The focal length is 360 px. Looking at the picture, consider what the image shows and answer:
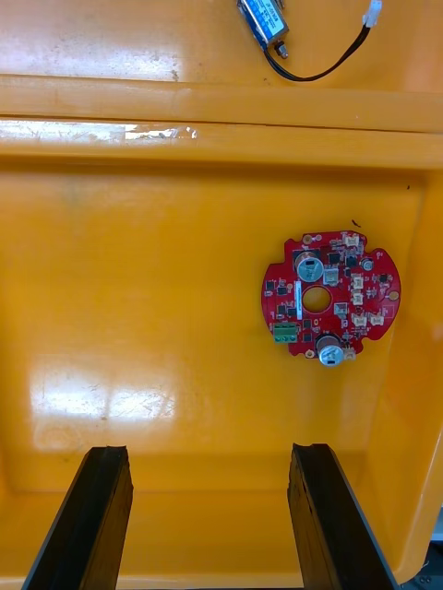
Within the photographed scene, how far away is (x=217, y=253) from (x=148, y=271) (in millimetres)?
48

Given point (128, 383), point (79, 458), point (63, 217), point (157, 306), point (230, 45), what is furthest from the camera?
point (79, 458)

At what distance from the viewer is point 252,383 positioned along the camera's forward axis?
0.276 meters

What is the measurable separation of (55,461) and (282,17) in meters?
0.346

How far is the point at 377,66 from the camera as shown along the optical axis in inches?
8.12

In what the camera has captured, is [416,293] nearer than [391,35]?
No

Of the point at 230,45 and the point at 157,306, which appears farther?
the point at 157,306

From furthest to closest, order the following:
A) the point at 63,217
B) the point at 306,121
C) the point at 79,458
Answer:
the point at 79,458 → the point at 63,217 → the point at 306,121

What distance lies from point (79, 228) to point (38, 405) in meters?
0.145

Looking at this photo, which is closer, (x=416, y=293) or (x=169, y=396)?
(x=416, y=293)

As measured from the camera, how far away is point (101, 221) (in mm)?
232

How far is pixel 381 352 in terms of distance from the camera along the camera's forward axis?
0.882ft

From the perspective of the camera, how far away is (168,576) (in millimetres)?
264

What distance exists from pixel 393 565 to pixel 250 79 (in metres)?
0.346

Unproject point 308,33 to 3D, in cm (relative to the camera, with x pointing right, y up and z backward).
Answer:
(5.4, 14.1, -20.0)

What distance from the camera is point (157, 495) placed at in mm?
308

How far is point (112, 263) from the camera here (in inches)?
9.49

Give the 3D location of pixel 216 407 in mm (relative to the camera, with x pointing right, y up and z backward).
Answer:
(3, -95, -283)

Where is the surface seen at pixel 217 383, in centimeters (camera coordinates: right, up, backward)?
(0.4, -7.4, -27.5)

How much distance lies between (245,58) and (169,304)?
0.517 feet

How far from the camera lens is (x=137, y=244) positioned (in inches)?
9.34

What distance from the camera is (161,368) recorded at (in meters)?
0.269

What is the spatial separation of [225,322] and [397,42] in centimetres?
19.7
